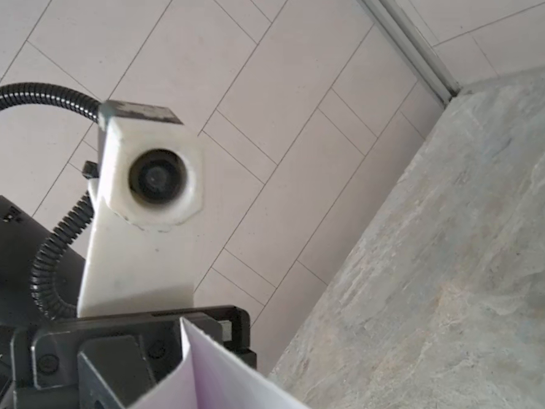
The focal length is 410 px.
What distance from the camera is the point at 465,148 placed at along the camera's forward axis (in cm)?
62.9

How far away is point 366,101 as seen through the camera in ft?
2.506

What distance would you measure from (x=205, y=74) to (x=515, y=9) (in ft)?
1.416

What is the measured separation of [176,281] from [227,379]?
9.8cm

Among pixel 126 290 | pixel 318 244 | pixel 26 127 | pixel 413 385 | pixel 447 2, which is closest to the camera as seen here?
pixel 126 290

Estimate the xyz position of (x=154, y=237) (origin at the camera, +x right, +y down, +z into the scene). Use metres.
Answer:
(-0.048, 0.014, 0.165)

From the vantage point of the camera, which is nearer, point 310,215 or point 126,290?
point 126,290

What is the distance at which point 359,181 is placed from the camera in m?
0.771

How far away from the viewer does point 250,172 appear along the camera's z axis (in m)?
0.711

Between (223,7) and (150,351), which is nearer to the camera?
(150,351)

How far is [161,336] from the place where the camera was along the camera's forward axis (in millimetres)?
162

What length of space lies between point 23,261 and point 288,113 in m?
0.556

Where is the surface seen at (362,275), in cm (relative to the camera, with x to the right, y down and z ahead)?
(13.8, 10.8, 63.3)

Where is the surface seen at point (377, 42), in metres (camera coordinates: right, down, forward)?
(0.176, -0.245, 0.761)

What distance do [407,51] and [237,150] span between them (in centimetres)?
33.1

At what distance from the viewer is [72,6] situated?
0.620m

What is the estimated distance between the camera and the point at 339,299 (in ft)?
2.098

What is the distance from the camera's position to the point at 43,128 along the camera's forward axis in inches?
24.16

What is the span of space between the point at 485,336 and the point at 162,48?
567mm

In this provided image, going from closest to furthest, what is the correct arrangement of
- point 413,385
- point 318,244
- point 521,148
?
1. point 413,385
2. point 521,148
3. point 318,244

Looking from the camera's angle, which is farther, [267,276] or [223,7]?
[267,276]

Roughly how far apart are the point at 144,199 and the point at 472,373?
1.228ft

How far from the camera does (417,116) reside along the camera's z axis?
2.611 feet
